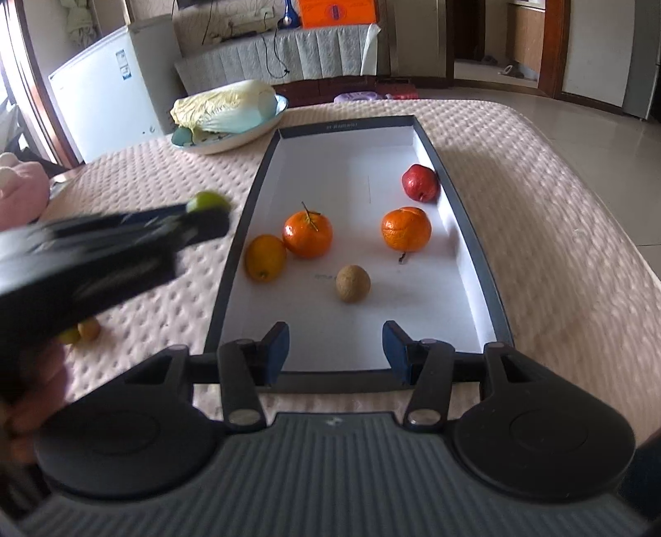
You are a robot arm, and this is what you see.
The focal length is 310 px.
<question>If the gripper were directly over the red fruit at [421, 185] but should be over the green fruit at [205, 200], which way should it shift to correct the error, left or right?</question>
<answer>left</answer>
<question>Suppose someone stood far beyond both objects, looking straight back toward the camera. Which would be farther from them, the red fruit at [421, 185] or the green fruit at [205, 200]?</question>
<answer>the green fruit</answer>
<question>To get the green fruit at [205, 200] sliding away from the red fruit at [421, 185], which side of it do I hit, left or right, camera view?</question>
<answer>right</answer>
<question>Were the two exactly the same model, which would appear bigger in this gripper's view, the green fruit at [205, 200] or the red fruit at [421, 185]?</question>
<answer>the green fruit</answer>
